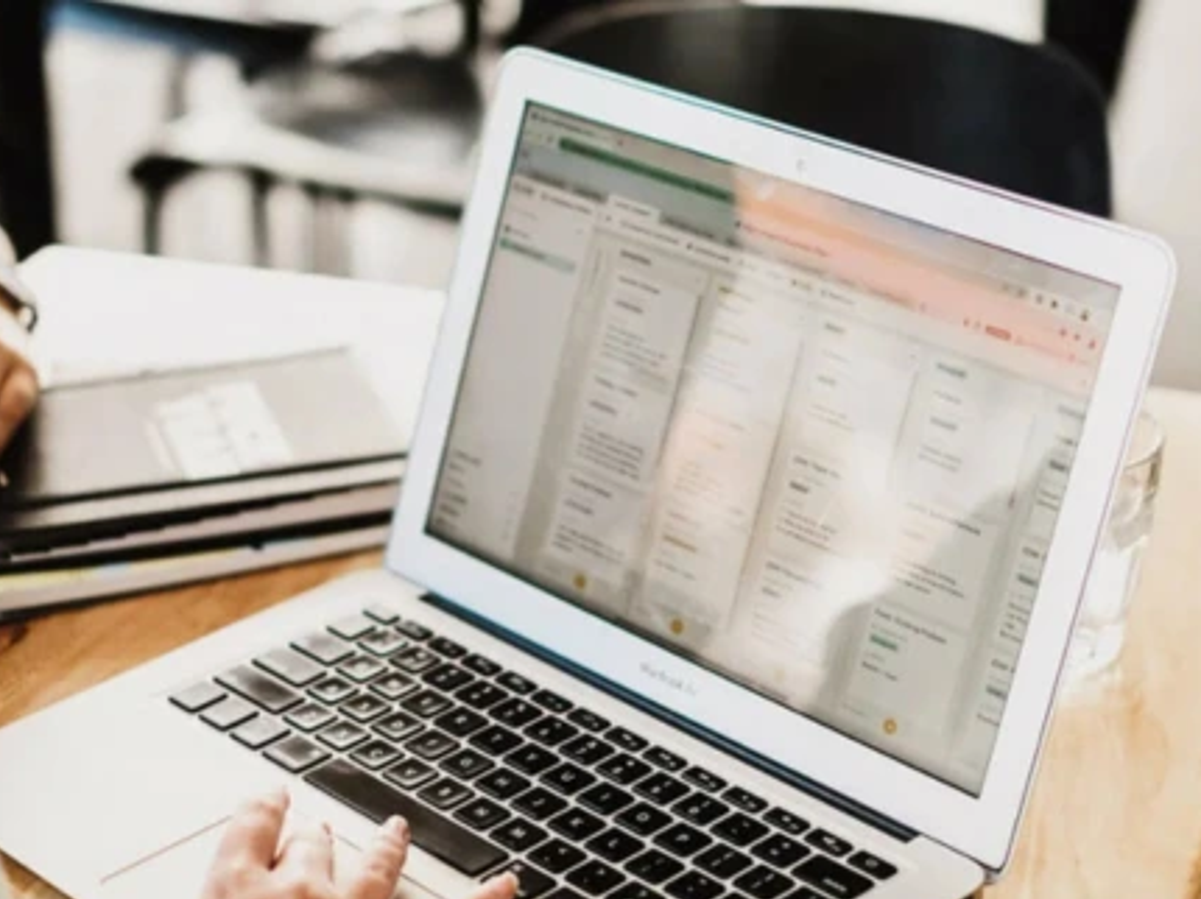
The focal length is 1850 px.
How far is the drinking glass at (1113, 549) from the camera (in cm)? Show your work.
Edges: (1147, 411), (1076, 686)
Actual size ≈ 15.1 cm
Apparent size = √((1147 - 1076)² + (686 - 411)²) = 284 px
Depth = focal length · actual size / apparent size = 1850 · 15.1 / 284 = 98.4 cm
